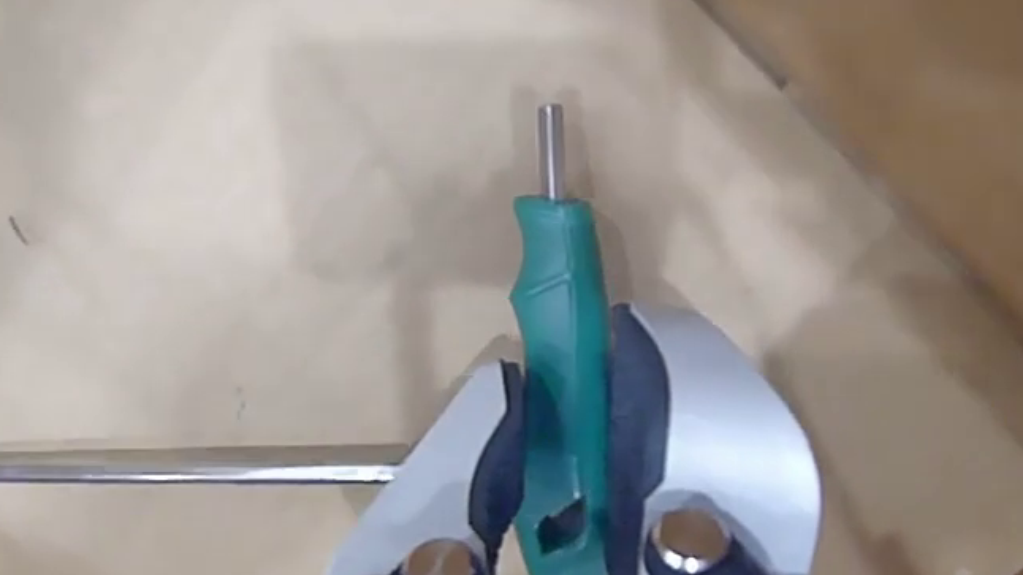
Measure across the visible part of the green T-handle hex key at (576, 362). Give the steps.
Real size ≈ 1.3 cm
Edge pixels: (525, 364), (607, 362)
Size in the image = √((607 − 525)² + (364 − 362)²) = 82 px
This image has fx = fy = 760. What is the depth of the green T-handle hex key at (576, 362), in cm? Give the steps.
Depth = focal length × real size / size in the image = 760 × 1.3 / 82 = 12.0 cm
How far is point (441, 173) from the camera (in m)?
0.129
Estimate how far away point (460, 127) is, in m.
0.126
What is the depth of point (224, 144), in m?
0.127
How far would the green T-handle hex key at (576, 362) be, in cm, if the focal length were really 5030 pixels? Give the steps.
Depth = focal length × real size / size in the image = 5030 × 1.3 / 82 = 79.7 cm
